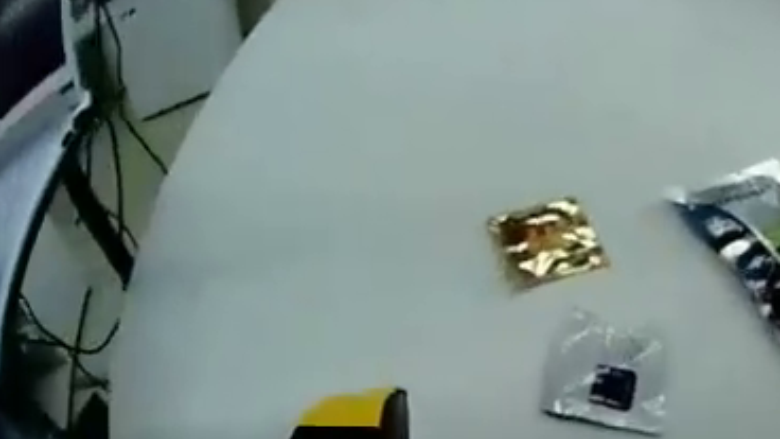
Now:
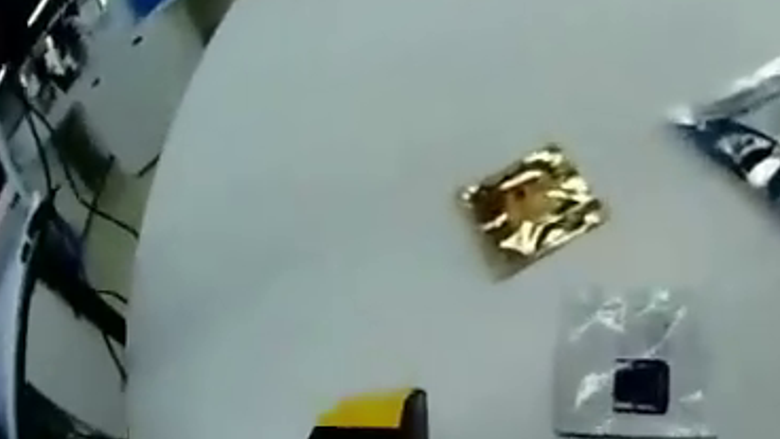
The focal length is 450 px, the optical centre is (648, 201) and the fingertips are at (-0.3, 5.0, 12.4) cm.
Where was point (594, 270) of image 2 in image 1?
[590, 298]
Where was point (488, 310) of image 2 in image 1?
[501, 312]
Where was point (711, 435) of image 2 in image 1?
[664, 434]
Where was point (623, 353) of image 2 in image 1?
[604, 361]
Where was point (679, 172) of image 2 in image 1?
[668, 238]
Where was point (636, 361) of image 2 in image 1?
[613, 369]
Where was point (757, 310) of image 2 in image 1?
[712, 350]
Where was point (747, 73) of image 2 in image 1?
[737, 169]
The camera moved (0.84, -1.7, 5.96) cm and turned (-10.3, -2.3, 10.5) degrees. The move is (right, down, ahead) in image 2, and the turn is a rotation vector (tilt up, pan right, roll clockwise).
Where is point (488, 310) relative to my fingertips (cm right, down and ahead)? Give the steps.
Match in image 1: (501, 312)
Lens distortion: small
Corrected for the turn = (501, 312) rotated by (10.3, 2.3, -10.5) degrees = (539, 251)
Parallax in y = 251 - 310 = -59 px
Pixels from centre = 251 - 201 = 50 px
Depth = (focal length × move down - pixels from centre × move ahead) / parallax = (450 × (-1.7) - 50 × 5.96) / (-59) = (-765 - 298) / (-59) = -1063 / (-59) = 18.0 cm
Right of the camera ≈ -6.9 cm
Down from the camera ≈ 4.7 cm
Offset = (right, down, depth) - fingertips = (-6.9, 4.7, 18.0) - (-0.3, 5.0, 12.4) = (-6.6, -0.3, 5.6) cm
If I closed now, would that point be between the fingertips? no
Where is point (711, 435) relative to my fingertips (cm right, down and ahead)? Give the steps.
Match in image 1: (664, 434)
Lens distortion: large, but it has little effect on this depth
Corrected for the turn = (664, 434) rotated by (10.3, 2.3, -10.5) degrees = (713, 333)
Parallax in y = 333 - 435 = -102 px
Pixels from centre = 333 - 201 = 132 px
Depth = (focal length × move down - pixels from centre × move ahead) / parallax = (450 × (-1.7) - 132 × 5.96) / (-102) = (-765 - 786.72) / (-102) = -1551.72 / (-102) = 15.2 cm
Right of the camera ≈ 2.3 cm
Down from the camera ≈ 8.8 cm
Offset = (right, down, depth) - fingertips = (2.3, 8.8, 15.2) - (-0.3, 5.0, 12.4) = (2.6, 3.8, 2.8) cm
If I closed now, would that point be between the fingertips? no
